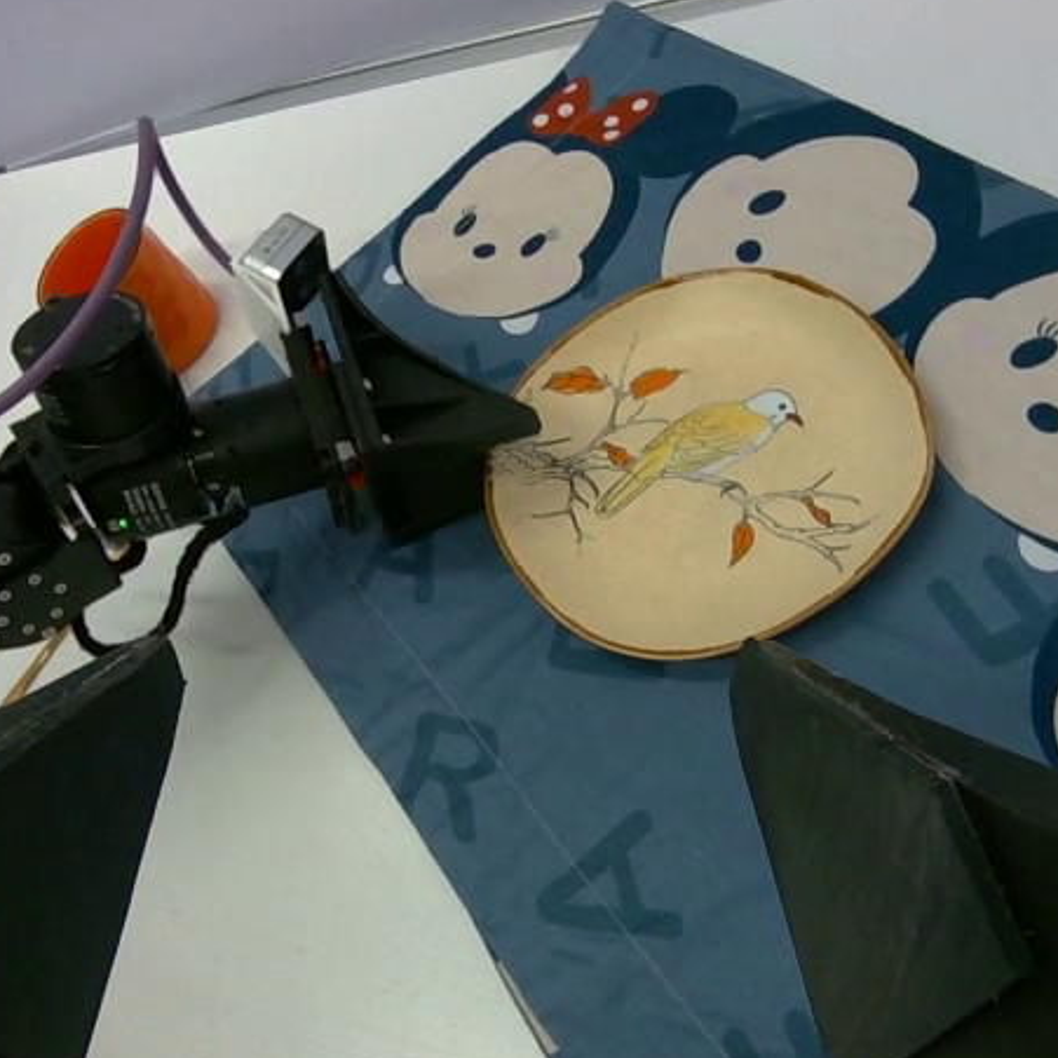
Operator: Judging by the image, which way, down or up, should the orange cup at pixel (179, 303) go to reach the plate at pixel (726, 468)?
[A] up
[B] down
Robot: [B]
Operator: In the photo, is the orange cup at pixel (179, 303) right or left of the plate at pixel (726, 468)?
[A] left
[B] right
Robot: [A]
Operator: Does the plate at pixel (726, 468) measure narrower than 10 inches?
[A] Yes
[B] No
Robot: [A]
